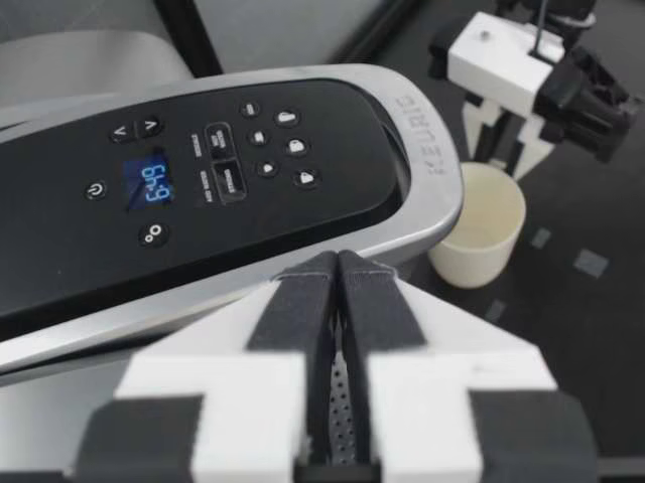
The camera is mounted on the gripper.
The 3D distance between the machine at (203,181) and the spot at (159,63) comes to 9.5 centimetres.
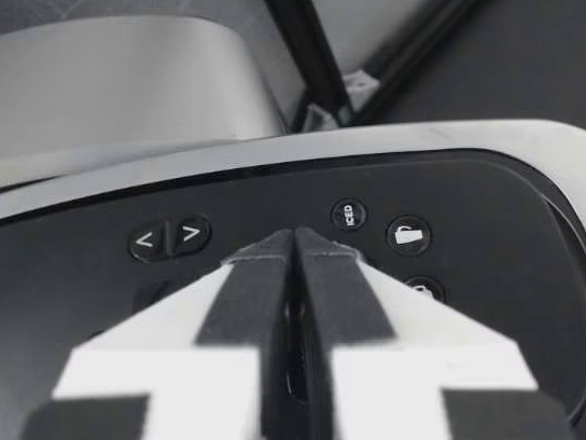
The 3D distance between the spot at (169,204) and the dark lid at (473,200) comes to 7.7 centimetres.
